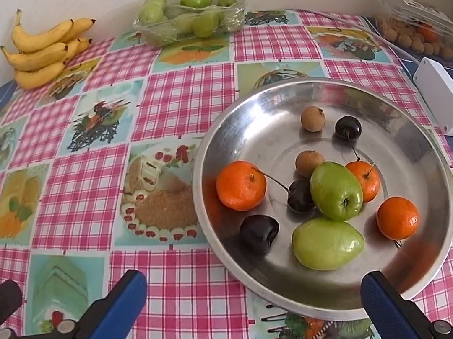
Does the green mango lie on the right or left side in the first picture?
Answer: right
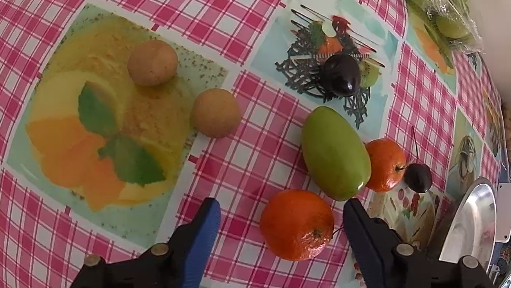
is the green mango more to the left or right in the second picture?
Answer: right
